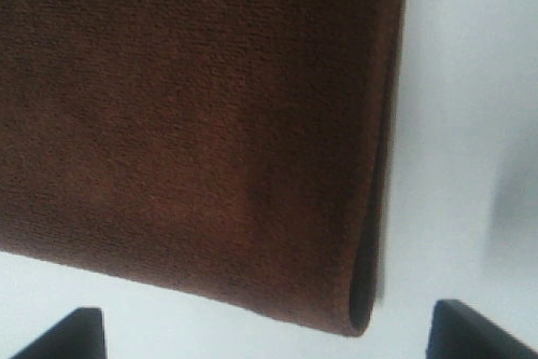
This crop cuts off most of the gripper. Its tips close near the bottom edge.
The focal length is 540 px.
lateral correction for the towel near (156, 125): left
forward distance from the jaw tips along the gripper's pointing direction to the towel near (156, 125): 2.8 inches
